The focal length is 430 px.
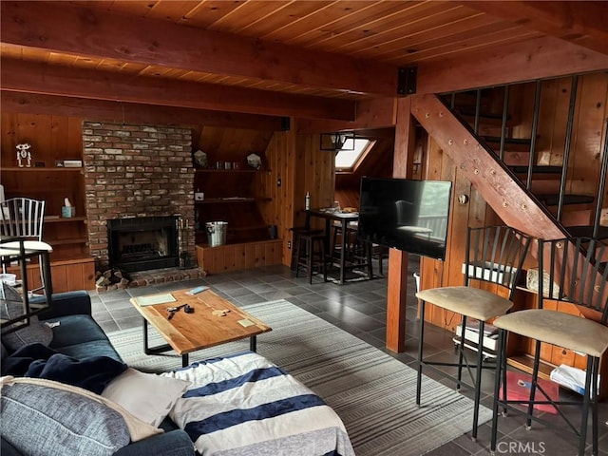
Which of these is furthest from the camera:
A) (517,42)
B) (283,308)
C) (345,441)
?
(283,308)

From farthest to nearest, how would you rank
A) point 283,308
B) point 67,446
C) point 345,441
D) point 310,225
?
point 310,225
point 283,308
point 345,441
point 67,446

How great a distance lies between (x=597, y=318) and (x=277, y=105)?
320cm

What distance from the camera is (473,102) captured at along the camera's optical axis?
3.83m

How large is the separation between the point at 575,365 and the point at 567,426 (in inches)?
23.3

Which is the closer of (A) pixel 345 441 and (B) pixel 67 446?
(B) pixel 67 446

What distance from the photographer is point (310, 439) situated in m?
1.86

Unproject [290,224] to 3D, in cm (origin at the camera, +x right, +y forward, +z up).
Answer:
(-21, 659, 5)

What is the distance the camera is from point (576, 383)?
9.38ft

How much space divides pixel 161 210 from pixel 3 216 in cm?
182

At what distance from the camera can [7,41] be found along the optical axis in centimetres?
199

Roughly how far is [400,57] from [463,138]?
0.71 meters

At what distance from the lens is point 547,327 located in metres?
2.10

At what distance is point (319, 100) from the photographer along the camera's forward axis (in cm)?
445

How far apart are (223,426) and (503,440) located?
1.66 meters

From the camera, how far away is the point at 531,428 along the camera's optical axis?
255 centimetres

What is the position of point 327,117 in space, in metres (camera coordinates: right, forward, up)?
(0.25, 4.53, 1.18)

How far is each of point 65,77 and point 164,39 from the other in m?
1.52

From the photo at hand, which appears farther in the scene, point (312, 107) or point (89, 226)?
point (89, 226)

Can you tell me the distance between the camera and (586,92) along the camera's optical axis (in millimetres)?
3287

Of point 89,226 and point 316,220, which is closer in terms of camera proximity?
point 89,226

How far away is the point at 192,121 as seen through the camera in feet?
18.6

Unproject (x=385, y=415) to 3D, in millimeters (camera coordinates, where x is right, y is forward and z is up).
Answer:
(513, 2697, -1186)
